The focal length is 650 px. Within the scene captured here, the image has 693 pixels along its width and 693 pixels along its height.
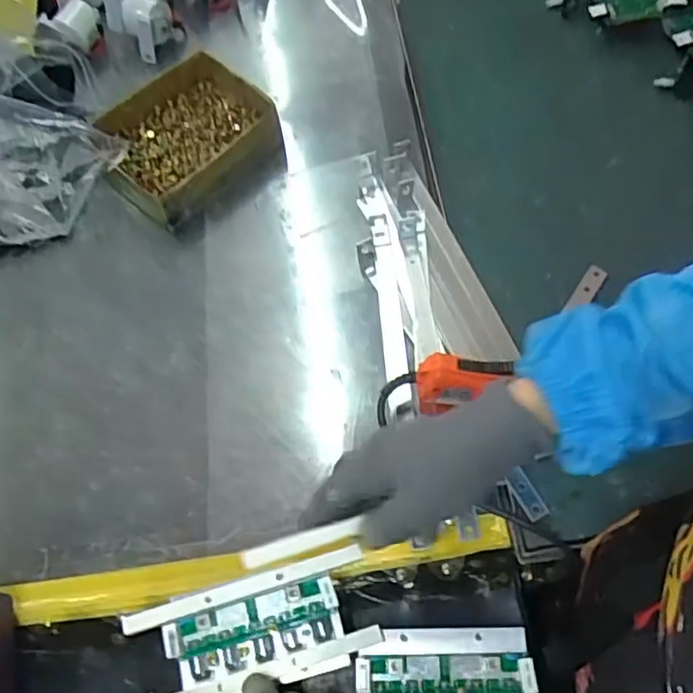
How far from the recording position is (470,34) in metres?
0.82

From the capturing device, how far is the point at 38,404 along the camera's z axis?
593 mm

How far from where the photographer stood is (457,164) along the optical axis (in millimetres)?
728

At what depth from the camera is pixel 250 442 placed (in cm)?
58.7

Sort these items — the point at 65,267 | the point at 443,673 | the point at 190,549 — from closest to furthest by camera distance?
the point at 443,673 → the point at 190,549 → the point at 65,267

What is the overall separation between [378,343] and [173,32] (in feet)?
1.56

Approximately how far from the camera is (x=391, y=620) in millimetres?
497

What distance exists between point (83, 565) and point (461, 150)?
573mm

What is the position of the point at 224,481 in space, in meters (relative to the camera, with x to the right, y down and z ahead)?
(-0.109, 0.121, 0.569)

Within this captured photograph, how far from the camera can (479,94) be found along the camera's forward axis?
30.92 inches

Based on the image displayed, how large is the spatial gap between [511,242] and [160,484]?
1.382ft

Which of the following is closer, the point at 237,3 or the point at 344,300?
the point at 344,300

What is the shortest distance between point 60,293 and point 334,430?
1.107ft

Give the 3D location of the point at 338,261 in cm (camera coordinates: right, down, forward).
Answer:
(-0.8, -8.5, 67.4)

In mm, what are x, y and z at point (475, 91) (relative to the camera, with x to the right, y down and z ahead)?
(151, -294, 786)

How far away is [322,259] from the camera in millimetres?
675

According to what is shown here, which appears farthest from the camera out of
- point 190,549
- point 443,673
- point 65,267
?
point 65,267

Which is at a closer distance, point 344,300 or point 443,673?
point 443,673

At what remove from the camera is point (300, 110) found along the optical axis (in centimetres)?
75.8

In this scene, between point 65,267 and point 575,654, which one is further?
point 65,267

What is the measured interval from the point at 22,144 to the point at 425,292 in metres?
0.40

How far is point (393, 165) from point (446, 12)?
263 millimetres

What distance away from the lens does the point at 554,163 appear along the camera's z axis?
0.73m
